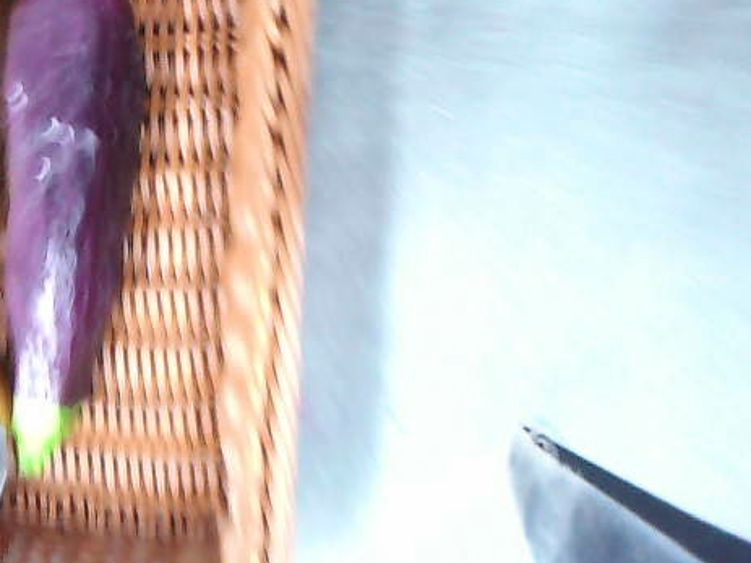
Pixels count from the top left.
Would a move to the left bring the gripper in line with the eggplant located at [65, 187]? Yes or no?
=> yes
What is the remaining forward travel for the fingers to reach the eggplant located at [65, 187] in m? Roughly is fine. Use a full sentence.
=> The axial distance from the jaws to the eggplant located at [65, 187] is 0.10 m.
